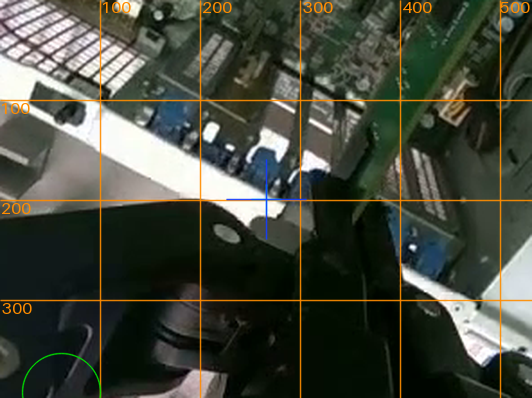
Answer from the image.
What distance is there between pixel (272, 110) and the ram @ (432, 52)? They're about 0.172 meters apart.
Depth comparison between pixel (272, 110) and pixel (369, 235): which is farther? The more distant is pixel (272, 110).
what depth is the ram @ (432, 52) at Depth: 0.160 meters.
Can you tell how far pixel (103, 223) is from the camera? 0.101 meters, roughly.
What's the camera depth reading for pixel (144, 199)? 0.451 meters, roughly.
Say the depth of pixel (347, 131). The camera is 0.358 meters from pixel (347, 131).
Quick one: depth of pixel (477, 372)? The depth is 0.113 meters.
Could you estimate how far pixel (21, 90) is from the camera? Roughly 0.254 meters from the viewpoint.
